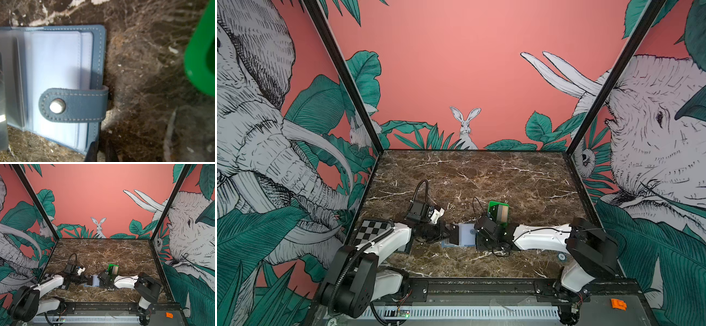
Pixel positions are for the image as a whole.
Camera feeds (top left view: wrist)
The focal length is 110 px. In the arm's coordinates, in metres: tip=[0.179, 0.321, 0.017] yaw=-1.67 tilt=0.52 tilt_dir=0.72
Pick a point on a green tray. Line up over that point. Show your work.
Green tray: at (199, 63)
Where the gripper would land: (101, 143)
Gap right in the image ≈ 0.050 m
Gap up in the image ≈ 0.063 m
Image right, in the arm's axes = (cos(yaw), sin(yaw)) = (cos(-1.67), sin(-1.67)) = (-0.099, -0.995)
Image up, in the arm's axes = (-sin(yaw), cos(yaw)) = (0.995, -0.099)
Move = gap right · image right + gap up · image up = 0.050 · (-0.099, -0.995) + 0.063 · (0.995, -0.099) = (0.058, -0.056) m
Target = tip + move = (0.179, 0.321) + (0.058, -0.056) = (0.237, 0.265) m
Distance to move = √(0.058² + (-0.056)²) = 0.081 m
Lined up already (within 0.02 m)? 0.081 ≥ 0.02, so no
